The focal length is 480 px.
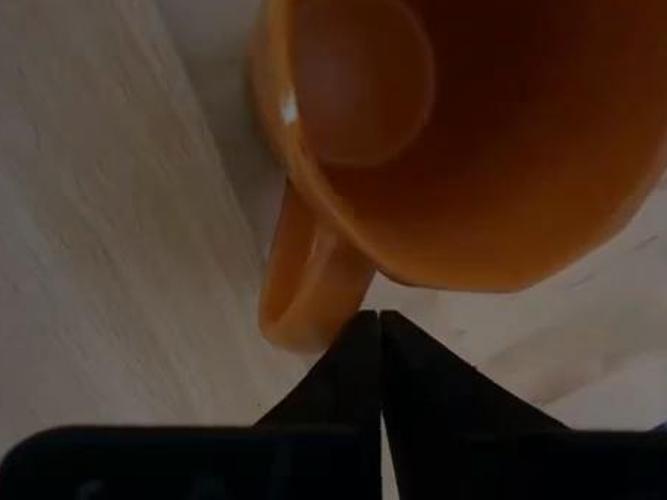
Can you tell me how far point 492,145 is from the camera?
0.445 ft

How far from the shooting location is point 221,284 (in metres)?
0.14

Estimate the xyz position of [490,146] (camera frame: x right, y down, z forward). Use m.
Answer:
(0.045, -0.030, 0.136)

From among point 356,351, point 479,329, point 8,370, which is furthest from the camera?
point 479,329

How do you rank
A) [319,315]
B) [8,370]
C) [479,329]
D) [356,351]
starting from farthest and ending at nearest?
[479,329], [8,370], [319,315], [356,351]

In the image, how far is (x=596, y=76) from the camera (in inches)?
4.36

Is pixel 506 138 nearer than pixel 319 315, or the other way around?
pixel 319 315

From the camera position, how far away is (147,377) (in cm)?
13.8

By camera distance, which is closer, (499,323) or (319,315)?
(319,315)

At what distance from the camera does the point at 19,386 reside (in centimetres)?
12.8

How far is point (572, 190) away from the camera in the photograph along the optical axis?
0.355 ft

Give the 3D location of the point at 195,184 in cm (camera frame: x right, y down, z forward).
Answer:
(-3.7, -1.7, 12.6)

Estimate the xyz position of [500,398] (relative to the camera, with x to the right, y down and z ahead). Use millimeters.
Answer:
(23, 21, 65)

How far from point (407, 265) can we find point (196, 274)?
0.07 meters

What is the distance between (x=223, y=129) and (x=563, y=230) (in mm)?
115

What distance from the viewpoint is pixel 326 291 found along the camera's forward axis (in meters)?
0.10

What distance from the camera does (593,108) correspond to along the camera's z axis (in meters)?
0.11

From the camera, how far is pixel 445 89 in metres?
0.16

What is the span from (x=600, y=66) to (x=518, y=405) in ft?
0.29

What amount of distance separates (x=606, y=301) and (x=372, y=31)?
0.19 meters

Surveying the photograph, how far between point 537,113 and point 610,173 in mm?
30

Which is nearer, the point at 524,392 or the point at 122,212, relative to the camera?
the point at 122,212

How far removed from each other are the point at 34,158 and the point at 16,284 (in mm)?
33
